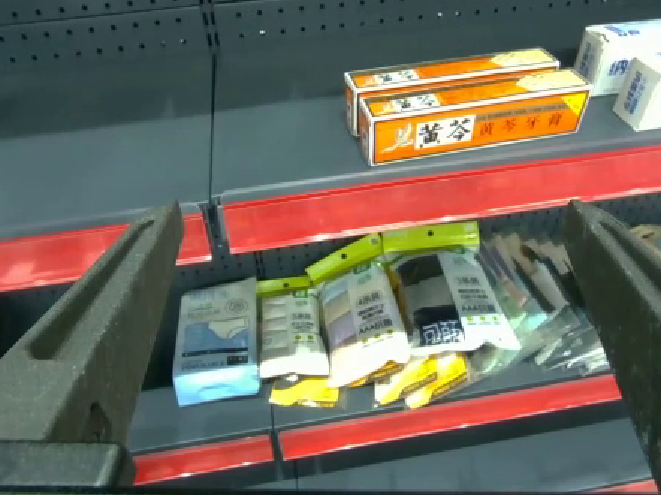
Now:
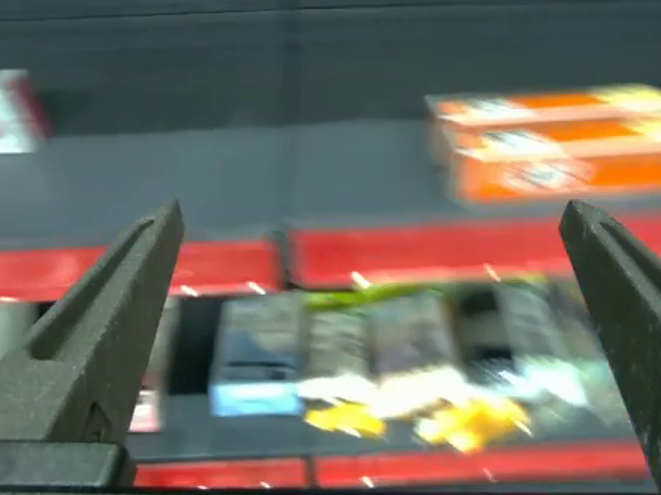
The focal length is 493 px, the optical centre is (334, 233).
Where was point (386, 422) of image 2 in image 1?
[342, 390]
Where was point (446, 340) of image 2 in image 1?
[393, 308]
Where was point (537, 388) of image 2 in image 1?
[481, 342]
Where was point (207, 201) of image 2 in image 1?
[138, 186]
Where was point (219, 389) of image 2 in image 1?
[181, 380]
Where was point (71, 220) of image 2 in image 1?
[5, 216]
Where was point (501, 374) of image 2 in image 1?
[448, 334]
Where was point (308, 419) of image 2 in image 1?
[270, 398]
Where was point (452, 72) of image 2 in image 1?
[366, 51]
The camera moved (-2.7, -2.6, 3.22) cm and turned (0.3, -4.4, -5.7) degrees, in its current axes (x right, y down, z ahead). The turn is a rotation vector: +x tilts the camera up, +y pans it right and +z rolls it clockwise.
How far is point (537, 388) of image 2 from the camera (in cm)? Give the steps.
Same point in image 1: (481, 342)
Lens distortion: small
With the camera's turn undone = (481, 342) rotated by (-0.3, 4.4, 5.7) degrees = (511, 364)
Disparity in x = 511 - 537 = -26 px
Pixels from centre = 511 - 334 = 177 px
Depth = (focal length · move right - pixels from centre · move ahead) / disparity = (493 · (-2.7) - 177 · 3.22) / (-26) = (-1331.1 - 569.94) / (-26) = -1901.04 / (-26) = 73.1 cm
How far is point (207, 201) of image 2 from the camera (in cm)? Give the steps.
Same point in image 1: (138, 186)
Lens distortion: small
With the camera's turn undone = (138, 186) rotated by (-0.3, 4.4, 5.7) degrees = (186, 173)
Disparity in y = 173 - 201 = -28 px
Pixels from centre = 173 - 233 = -60 px
Depth = (focal length · move down - pixels from centre · move ahead) / disparity = (493 · (-2.6) - (-60) · 3.22) / (-28) = (-1281.8 - (-193.2)) / (-28) = -1088.6 / (-28) = 38.9 cm
